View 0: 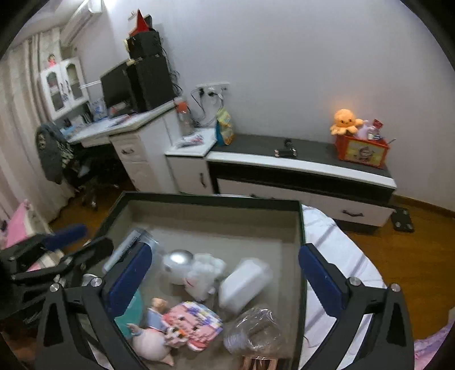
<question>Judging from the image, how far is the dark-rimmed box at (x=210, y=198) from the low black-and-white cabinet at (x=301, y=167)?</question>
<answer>74.3 cm.</answer>
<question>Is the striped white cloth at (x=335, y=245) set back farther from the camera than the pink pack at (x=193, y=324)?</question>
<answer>Yes.</answer>
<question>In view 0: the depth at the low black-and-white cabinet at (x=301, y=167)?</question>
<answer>83.5 cm.</answer>
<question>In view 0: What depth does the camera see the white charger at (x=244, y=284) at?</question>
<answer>14.9 cm.</answer>
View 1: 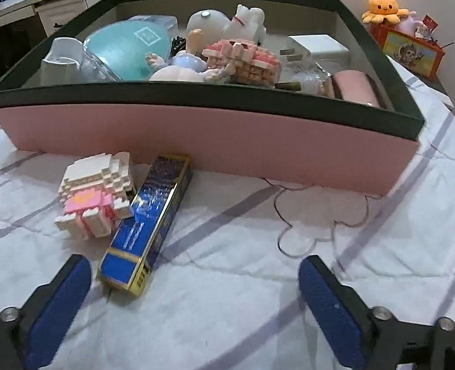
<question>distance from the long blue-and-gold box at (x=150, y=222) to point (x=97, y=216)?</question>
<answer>2.6 cm.</answer>
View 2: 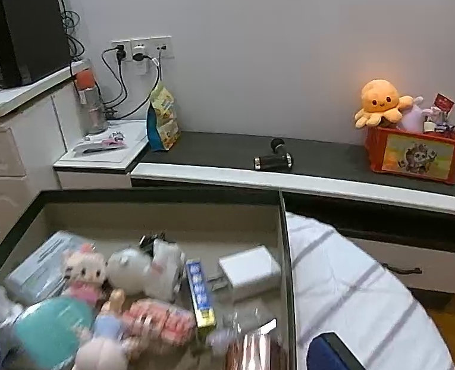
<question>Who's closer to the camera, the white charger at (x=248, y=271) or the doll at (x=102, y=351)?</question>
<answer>The doll.</answer>
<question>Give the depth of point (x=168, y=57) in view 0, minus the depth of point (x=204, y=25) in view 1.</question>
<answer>75.7 cm.</answer>
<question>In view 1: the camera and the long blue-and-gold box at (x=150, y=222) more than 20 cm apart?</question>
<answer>No.</answer>
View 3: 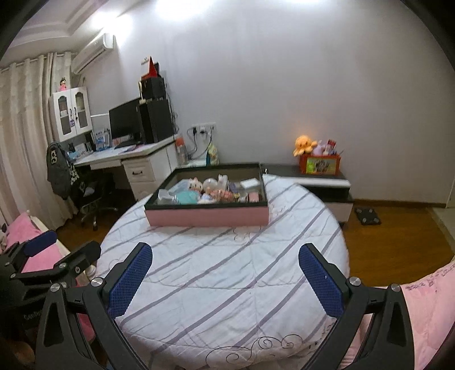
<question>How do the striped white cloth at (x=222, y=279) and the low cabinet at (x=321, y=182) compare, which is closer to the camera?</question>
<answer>The striped white cloth.</answer>
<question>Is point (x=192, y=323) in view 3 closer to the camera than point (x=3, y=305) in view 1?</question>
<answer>No.</answer>
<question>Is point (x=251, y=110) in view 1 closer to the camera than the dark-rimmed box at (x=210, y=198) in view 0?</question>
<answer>Yes.</answer>
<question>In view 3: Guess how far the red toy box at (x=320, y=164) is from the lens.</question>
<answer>119.3 cm.</answer>
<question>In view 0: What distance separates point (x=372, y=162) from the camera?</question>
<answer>75.0 cm.</answer>
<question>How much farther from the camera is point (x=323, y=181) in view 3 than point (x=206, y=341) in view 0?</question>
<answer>101.9 cm.</answer>
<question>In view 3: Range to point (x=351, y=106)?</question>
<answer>105.8 cm.</answer>
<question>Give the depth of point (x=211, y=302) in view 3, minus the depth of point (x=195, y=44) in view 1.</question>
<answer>4.0 cm.</answer>
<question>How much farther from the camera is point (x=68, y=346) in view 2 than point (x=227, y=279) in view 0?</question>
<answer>7.3 cm.</answer>
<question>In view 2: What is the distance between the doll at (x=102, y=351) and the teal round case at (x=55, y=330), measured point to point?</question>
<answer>4.0 cm.</answer>
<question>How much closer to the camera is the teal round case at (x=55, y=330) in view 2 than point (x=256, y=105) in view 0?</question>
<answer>81.2 cm.</answer>
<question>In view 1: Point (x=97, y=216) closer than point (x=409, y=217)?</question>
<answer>Yes.</answer>
